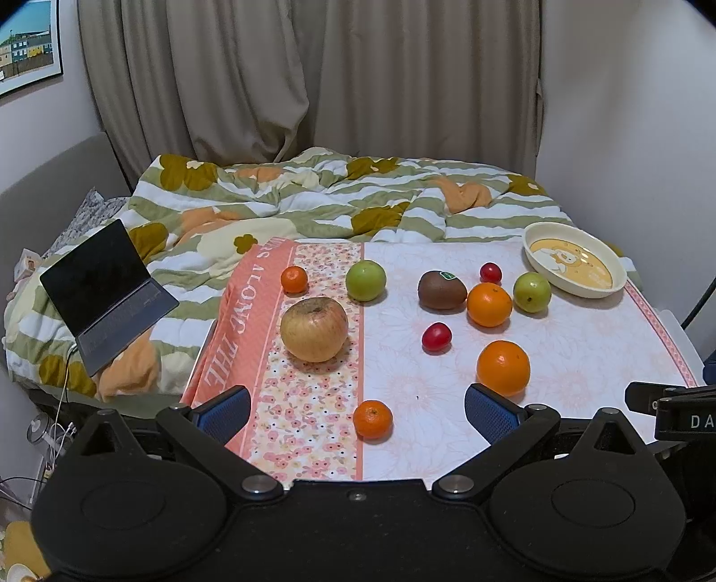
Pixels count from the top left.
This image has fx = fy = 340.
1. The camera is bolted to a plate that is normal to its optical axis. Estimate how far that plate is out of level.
50 degrees.
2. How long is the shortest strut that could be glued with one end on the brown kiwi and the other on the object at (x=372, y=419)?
157 mm.
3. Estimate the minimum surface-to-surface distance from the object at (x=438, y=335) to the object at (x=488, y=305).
40 mm.
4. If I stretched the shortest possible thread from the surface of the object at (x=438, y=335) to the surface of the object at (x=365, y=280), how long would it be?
85 mm.
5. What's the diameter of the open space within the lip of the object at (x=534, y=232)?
190 mm.
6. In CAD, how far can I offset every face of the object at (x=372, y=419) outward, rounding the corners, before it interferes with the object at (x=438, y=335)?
95 mm.
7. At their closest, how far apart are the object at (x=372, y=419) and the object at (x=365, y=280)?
158 mm.
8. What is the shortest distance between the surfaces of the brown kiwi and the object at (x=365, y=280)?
42 mm.
